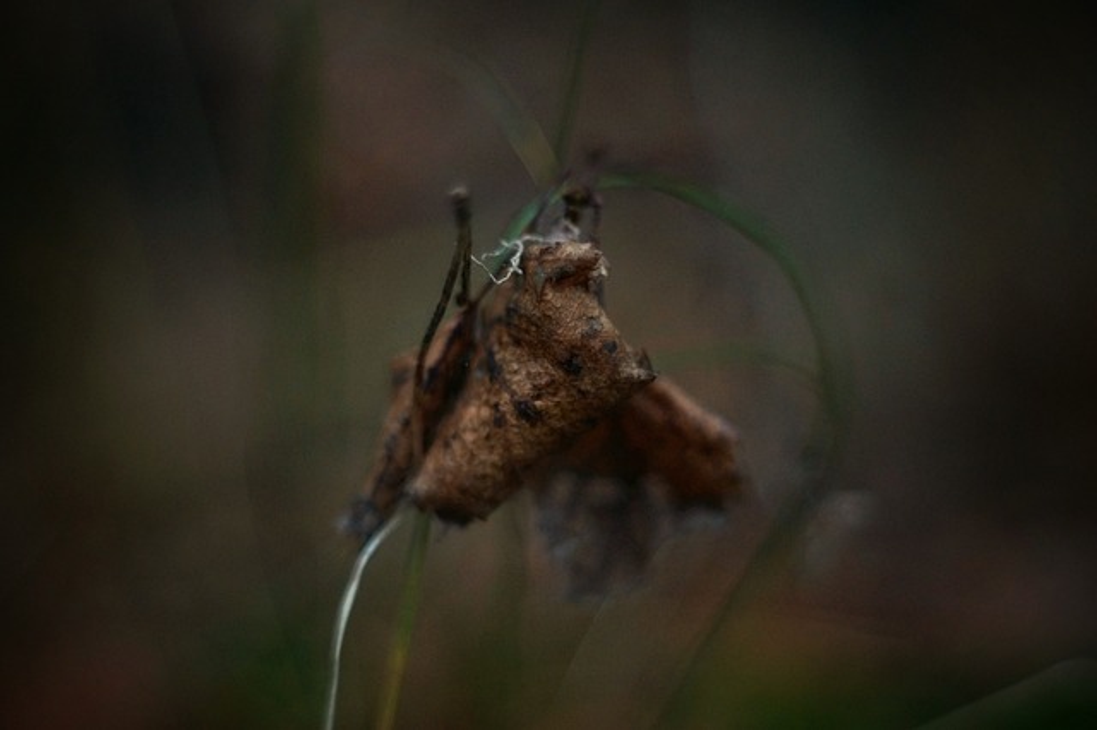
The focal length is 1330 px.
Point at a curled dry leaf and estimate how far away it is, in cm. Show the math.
Location: (549, 422)
Opposite edges: (395, 367), (737, 490)
Apparent size = sqrt((737 - 395)**2 + (490 - 367)**2) = 363 px
Real size ~ 2.8 cm
Distance = focal length * real size / apparent size = 1330 * 2.8 / 363 = 10.3 cm
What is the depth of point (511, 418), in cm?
9.6
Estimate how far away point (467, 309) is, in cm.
10.2
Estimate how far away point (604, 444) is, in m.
0.110
